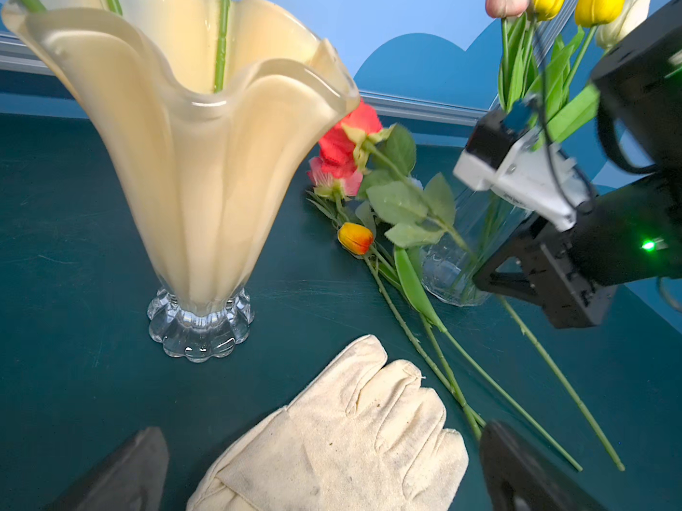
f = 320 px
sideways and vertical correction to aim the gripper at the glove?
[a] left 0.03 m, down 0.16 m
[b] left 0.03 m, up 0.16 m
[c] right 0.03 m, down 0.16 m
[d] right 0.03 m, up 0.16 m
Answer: c
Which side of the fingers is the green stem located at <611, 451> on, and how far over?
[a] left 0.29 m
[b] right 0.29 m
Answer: b
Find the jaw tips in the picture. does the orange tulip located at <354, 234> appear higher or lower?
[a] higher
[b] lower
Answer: a
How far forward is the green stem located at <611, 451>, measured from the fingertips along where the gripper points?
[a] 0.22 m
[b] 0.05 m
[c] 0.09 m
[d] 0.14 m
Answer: d
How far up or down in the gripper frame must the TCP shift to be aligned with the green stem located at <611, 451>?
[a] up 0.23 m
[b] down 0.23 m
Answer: b
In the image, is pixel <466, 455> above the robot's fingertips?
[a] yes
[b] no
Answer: b
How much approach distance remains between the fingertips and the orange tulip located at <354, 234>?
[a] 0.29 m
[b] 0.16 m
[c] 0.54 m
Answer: a
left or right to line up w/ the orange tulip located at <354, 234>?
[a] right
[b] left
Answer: a
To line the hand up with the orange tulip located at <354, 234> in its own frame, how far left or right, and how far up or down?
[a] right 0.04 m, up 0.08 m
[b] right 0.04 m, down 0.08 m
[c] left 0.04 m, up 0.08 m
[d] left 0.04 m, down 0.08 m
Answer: b
